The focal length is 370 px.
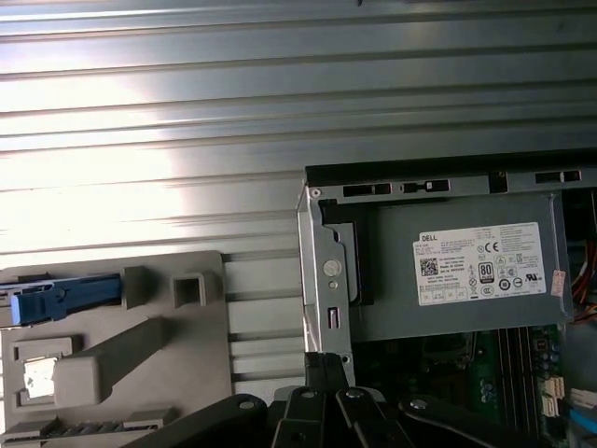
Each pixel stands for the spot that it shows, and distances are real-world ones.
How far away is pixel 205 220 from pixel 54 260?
0.16 meters

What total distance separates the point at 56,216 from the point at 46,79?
0.14m

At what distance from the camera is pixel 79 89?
37.5cm

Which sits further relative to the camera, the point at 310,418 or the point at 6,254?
the point at 6,254

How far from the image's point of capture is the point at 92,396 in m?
0.22

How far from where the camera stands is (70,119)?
373 mm

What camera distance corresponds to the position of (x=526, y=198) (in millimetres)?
220

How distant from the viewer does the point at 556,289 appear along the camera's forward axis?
218 mm

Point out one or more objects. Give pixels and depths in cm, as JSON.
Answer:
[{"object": "disk", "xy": [47, 303], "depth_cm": 22.2}, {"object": "tray", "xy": [187, 374], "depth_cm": 35.9}, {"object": "grey box", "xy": [391, 279], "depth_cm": 21.5}]

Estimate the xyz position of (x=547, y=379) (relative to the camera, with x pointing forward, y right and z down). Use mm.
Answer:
(349, 238, 144)

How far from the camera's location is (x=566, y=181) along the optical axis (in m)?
0.21

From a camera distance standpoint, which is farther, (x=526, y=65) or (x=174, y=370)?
(x=526, y=65)

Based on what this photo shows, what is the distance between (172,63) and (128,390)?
0.33 m

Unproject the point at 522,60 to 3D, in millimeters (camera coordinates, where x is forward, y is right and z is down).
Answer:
(390, 240, -180)

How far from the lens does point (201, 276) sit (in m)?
0.33

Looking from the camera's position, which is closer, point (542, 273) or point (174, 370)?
point (542, 273)

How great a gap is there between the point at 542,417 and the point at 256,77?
44.0 cm

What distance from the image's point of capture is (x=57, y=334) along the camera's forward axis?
0.35 meters
